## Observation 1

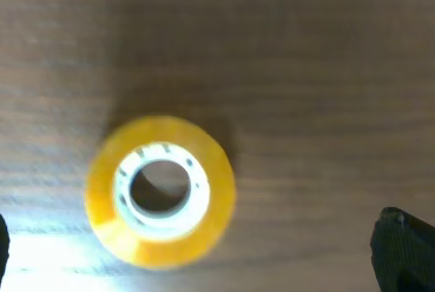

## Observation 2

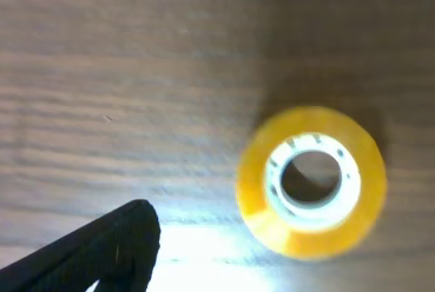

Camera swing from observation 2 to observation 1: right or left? right
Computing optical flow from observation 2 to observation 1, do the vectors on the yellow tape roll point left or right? left
